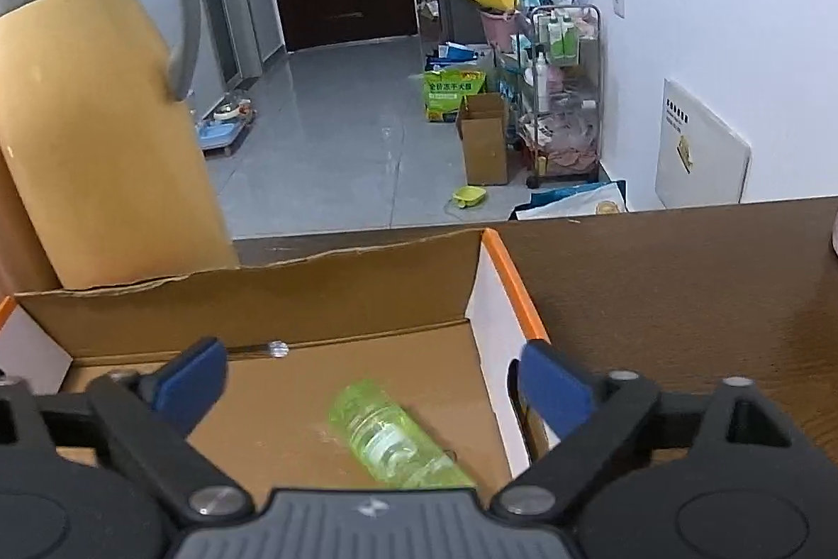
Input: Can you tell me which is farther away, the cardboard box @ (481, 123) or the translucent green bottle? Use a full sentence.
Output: As for the cardboard box @ (481, 123) and the translucent green bottle, the farther away is the cardboard box.
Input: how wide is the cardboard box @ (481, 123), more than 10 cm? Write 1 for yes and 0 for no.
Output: 1
